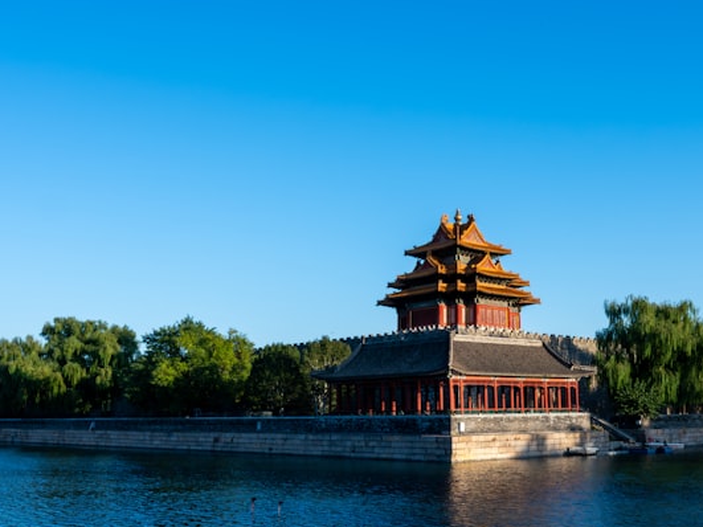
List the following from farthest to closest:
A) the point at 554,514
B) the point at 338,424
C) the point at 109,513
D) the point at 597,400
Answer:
the point at 597,400 → the point at 338,424 → the point at 109,513 → the point at 554,514

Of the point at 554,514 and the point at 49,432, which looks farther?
the point at 49,432

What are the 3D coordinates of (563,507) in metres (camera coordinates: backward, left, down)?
(-29.11, -7.34, 8.51)

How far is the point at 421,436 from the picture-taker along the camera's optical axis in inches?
1870

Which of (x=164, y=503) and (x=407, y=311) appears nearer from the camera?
(x=164, y=503)

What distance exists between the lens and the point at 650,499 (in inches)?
1212

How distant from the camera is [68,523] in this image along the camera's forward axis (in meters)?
30.3

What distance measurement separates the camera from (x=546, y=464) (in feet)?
149

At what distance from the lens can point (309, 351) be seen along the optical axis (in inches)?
2674

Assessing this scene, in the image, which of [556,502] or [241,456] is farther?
[241,456]

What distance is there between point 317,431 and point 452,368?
9.63m

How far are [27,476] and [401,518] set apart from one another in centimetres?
2908

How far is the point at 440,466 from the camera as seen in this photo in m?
44.5

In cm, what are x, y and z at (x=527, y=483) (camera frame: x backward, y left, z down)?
(-3623, -755, 949)

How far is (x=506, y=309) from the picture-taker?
7006cm

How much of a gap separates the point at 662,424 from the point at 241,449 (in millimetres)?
29396

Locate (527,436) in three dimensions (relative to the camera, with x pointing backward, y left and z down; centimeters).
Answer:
(-4977, -1034, 1018)

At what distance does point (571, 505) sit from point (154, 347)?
49.8 m

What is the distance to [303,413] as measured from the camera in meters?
67.2

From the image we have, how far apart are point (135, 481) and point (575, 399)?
31.7m

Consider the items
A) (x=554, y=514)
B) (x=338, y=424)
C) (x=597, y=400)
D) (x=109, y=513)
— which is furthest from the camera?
(x=597, y=400)

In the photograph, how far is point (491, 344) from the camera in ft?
190

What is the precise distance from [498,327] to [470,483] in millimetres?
30625
